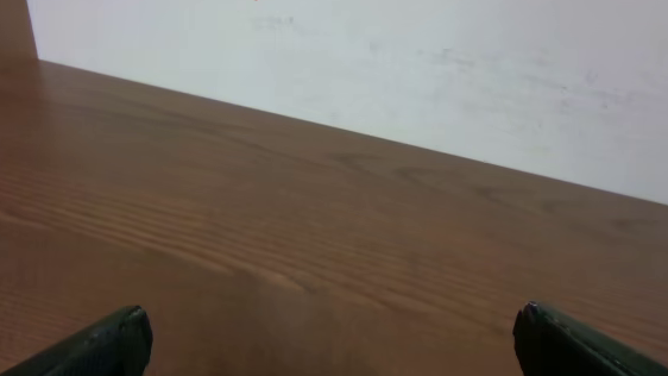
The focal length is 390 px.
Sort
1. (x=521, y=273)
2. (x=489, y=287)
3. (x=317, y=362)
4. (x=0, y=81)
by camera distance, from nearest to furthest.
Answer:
(x=317, y=362), (x=489, y=287), (x=521, y=273), (x=0, y=81)

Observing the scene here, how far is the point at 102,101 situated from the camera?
53.3cm

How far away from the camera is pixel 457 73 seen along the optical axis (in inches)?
21.47

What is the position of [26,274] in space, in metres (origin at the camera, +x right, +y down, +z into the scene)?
(-0.226, 0.063, 0.281)

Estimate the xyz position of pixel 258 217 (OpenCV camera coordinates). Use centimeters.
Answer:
(-7.6, 2.9, 38.9)

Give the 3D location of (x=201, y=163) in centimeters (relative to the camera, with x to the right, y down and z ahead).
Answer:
(-15.5, -2.8, 45.2)

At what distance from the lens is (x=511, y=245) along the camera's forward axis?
0.43 meters

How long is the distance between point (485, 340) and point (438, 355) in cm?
4.9

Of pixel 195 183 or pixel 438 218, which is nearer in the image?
pixel 195 183

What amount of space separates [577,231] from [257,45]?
0.50 m

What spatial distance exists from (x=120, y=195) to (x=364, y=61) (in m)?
0.36

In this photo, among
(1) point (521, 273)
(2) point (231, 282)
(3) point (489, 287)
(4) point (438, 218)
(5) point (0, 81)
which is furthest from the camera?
(5) point (0, 81)

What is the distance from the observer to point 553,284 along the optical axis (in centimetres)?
38.7

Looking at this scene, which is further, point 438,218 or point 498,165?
point 498,165

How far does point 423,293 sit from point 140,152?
0.35 meters

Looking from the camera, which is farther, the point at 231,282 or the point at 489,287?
the point at 489,287

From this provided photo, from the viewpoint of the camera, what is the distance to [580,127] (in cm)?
56.4

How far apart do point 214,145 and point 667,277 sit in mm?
560

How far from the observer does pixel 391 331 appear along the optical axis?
30.2 cm

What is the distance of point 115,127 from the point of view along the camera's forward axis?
482 mm

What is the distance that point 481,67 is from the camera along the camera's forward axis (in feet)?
1.76

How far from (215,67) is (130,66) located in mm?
139

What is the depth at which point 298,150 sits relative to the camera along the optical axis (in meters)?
0.52
